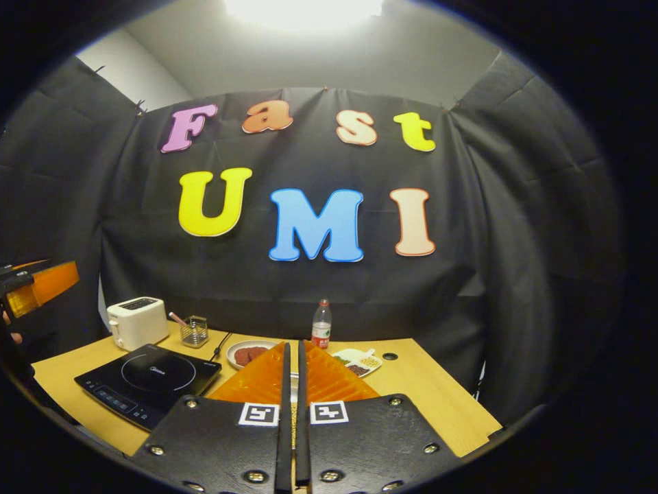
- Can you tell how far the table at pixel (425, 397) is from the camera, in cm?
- around 39.8 cm
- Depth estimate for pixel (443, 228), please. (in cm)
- around 81.6 cm
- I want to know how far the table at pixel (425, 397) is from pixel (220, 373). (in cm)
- around 56.6 cm
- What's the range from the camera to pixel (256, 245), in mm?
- around 788 mm
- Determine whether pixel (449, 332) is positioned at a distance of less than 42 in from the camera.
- yes
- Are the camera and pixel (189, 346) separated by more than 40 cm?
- yes
